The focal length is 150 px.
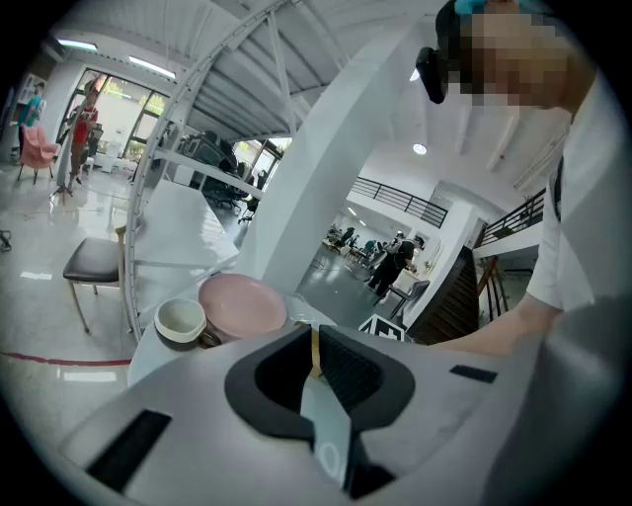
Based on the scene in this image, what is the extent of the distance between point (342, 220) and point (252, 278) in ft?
18.927

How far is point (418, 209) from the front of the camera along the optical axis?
185.02 inches

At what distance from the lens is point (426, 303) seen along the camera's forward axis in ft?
5.527

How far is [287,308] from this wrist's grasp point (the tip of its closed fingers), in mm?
431

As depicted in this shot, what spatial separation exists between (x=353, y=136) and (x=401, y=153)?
6.571 metres

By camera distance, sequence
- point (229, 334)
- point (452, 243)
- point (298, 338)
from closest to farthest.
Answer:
point (298, 338)
point (229, 334)
point (452, 243)

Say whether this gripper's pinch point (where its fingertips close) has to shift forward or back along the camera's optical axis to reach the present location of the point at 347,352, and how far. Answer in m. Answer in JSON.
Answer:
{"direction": "back", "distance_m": 0.038}

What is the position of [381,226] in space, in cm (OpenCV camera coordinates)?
(246.3, -96.7, 534.3)

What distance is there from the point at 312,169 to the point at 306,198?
9.7cm

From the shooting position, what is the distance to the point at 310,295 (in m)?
1.832

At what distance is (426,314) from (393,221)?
4.174m

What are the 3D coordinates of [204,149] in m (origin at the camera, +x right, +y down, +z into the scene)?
(-0.753, -0.694, 0.749)

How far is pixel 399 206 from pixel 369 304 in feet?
14.401

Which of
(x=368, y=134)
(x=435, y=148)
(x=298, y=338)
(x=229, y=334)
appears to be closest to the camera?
(x=298, y=338)

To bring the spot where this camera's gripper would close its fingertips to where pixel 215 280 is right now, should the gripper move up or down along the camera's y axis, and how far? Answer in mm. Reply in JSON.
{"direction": "down", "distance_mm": 31}

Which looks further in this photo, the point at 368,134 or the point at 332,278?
the point at 332,278

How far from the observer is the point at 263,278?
0.536m

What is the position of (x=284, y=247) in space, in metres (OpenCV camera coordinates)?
(-0.115, -0.017, 0.534)

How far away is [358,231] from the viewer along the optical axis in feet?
18.410

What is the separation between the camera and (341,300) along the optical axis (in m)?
2.031

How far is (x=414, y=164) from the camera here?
4.672 m

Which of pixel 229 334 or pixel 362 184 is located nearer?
pixel 229 334

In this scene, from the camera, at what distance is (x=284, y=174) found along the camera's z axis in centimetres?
52.2

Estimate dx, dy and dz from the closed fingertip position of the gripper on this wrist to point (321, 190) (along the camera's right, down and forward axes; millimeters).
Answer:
(9, -276, 401)

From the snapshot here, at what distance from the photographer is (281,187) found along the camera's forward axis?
521 mm

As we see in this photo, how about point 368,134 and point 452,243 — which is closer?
point 368,134

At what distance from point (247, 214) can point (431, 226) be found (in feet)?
18.610
